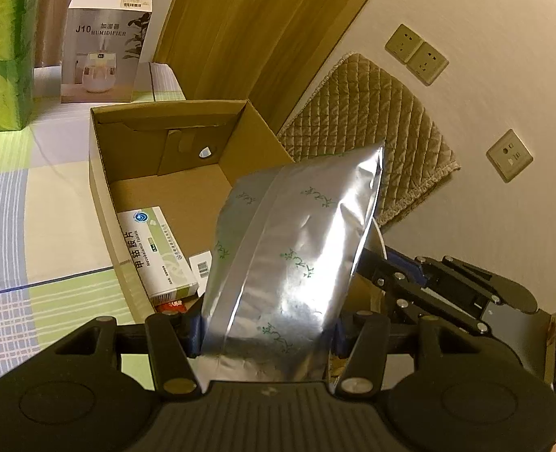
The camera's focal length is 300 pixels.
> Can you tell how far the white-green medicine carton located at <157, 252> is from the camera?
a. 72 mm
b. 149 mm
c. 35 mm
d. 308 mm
d. 308 mm
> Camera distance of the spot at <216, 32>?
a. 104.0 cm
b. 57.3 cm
b. 57.3 cm
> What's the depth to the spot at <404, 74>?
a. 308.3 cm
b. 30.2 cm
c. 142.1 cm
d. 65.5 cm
d. 65.5 cm
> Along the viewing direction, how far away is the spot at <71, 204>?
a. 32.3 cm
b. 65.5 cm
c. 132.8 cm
a. 32.3 cm
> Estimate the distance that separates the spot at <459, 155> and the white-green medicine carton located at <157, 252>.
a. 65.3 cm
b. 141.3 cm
a. 65.3 cm
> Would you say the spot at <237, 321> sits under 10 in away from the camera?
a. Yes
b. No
a. Yes
